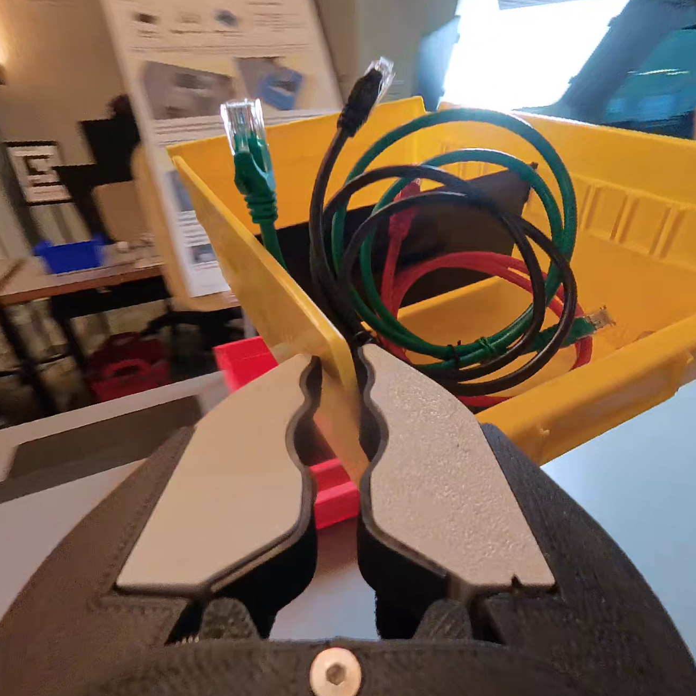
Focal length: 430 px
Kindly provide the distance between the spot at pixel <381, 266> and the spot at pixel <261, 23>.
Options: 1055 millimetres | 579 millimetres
579 millimetres
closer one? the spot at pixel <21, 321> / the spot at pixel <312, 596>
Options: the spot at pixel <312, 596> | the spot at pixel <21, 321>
the spot at pixel <312, 596>
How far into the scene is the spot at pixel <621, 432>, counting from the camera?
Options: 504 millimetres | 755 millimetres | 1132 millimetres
504 millimetres
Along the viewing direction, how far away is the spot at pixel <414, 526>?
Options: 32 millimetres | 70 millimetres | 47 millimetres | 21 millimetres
70 millimetres
